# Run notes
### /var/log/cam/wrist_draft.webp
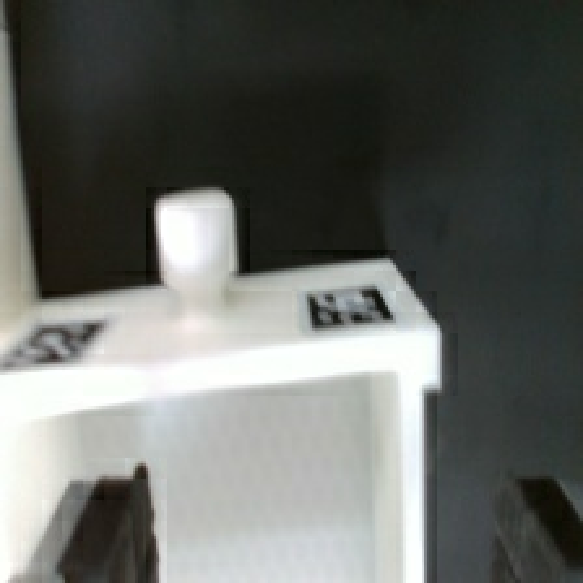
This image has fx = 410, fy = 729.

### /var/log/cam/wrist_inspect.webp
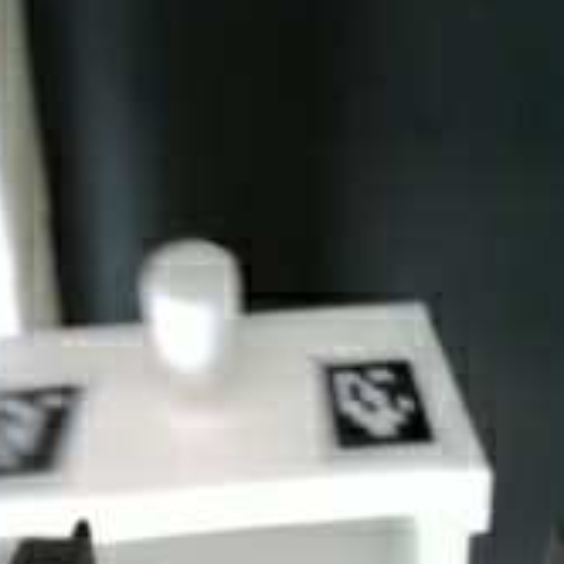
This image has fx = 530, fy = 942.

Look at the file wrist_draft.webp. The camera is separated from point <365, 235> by 5.3 inches.
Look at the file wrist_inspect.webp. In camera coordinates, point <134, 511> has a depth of 4.4 inches.
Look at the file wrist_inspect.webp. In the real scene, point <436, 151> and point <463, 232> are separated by 0.8 inches, point to point.
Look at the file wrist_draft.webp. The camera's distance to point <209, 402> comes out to 5.5 inches.
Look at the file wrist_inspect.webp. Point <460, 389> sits 7.6 inches from the camera.
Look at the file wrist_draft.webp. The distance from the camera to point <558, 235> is 5.3 inches.
